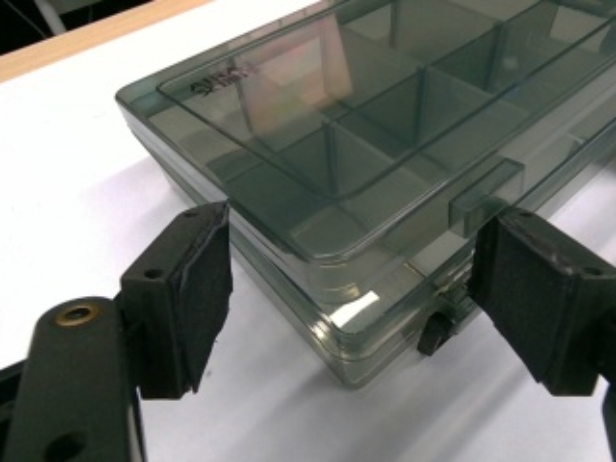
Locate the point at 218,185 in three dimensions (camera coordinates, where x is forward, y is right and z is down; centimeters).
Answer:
(10.7, -2.3, -1.1)

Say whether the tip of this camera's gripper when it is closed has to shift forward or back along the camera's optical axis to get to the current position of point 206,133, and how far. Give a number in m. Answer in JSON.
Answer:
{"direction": "forward", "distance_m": 0.029}

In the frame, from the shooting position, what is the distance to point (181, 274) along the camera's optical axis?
75 millimetres

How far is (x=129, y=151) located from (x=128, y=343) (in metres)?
0.168

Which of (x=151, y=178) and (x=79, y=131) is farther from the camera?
(x=79, y=131)

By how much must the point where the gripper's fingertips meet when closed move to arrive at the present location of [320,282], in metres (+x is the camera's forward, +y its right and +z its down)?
(-0.028, -0.012, 0.008)

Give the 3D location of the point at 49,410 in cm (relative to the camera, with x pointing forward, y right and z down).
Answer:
(5.3, -3.2, 2.2)

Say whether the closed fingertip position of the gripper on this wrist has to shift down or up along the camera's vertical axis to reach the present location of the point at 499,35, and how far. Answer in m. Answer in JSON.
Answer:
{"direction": "up", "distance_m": 0.086}

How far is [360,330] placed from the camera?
89 mm

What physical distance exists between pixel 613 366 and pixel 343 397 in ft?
0.254

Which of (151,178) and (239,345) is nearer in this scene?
(239,345)

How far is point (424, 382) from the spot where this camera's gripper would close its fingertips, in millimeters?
50

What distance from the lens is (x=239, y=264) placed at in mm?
157

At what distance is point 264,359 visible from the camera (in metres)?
0.136

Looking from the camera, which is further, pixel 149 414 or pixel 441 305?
pixel 149 414

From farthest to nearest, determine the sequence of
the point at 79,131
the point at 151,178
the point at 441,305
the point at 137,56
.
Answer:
1. the point at 137,56
2. the point at 79,131
3. the point at 151,178
4. the point at 441,305

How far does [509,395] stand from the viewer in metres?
0.120

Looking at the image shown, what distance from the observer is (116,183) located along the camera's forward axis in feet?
0.655

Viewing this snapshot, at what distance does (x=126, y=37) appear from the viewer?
0.299m

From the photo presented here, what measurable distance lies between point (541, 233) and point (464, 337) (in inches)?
2.47

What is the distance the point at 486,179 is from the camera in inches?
3.55

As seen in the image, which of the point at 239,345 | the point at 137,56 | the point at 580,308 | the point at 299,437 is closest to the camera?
the point at 580,308

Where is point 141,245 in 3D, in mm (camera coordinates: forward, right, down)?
(174, -68, 6)

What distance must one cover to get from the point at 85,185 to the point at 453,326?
0.179 metres

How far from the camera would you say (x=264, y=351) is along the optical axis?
0.452 feet

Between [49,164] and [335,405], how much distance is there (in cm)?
18.6

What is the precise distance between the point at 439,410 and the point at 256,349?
6.0cm
